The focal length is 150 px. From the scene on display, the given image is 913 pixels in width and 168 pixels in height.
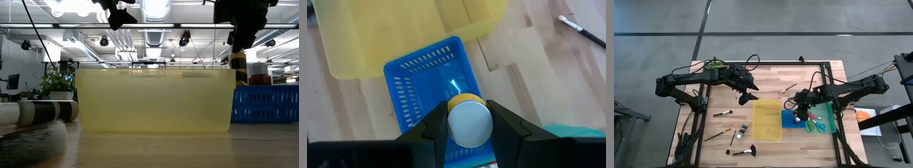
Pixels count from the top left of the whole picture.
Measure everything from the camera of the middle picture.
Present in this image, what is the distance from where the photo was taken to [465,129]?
88mm

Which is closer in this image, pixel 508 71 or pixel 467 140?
pixel 467 140

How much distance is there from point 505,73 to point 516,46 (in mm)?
45

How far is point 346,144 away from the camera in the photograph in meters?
0.035

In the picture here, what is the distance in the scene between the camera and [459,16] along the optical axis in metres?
0.252

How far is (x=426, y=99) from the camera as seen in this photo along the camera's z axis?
253 mm

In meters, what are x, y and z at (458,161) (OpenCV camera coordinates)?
(0.003, 0.097, 0.185)

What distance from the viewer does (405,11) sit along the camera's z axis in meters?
0.269

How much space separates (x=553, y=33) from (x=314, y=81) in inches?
17.03

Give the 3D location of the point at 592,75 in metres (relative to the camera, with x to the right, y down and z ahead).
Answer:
(0.197, -0.011, 0.216)

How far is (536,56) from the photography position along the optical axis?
0.230 m

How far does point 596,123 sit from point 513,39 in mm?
166

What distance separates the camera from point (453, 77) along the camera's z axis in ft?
0.814

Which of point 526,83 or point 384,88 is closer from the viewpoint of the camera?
point 526,83

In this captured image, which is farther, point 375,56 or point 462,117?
point 375,56

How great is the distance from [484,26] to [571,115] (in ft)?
0.588

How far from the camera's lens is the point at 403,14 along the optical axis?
0.269 metres
